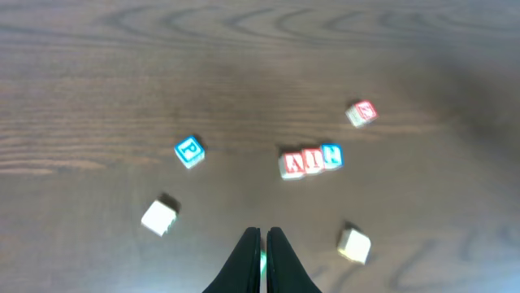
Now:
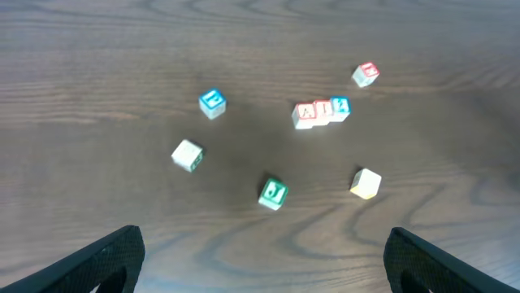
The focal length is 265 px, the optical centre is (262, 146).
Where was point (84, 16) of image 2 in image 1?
[39, 35]
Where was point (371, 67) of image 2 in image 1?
[368, 107]
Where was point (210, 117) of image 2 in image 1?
[188, 166]
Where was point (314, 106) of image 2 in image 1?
[303, 156]
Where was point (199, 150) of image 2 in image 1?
[173, 212]
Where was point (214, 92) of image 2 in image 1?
[192, 140]
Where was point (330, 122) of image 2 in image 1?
[321, 169]
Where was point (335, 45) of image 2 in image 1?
[331, 74]
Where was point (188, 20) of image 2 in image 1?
[165, 42]
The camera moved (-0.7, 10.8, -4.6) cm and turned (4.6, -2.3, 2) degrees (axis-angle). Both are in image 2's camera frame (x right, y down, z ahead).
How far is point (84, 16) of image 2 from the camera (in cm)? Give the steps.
Same point in image 1: (39, 35)
Lens distortion: small
Without the rotation = (39, 35) rotated by (-4.6, 2.3, -2) degrees = (59, 69)
Parallax in y = 69 − 16 = 53 px
Pixels from centre = 69 − 146 = -77 px
Depth = (focal length × move down − pixels from centre × move ahead) / parallax = (265 × 10.8 − (-77) × (-4.6)) / 53 = (2862 − 354.2) / 53 = 2507.8 / 53 = 47.3 cm
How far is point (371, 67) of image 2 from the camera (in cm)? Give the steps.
Same point in image 1: (368, 107)
Lens distortion: small
Without the rotation = (368, 107) rotated by (-4.6, 2.3, -2) degrees = (378, 124)
Parallax in y = 124 − 67 = 57 px
Pixels from centre = 124 − 146 = -22 px
Depth = (focal length × move down − pixels from centre × move ahead) / parallax = (265 × 10.8 − (-22) × (-4.6)) / 57 = (2862 − 101.2) / 57 = 2760.8 / 57 = 48.4 cm
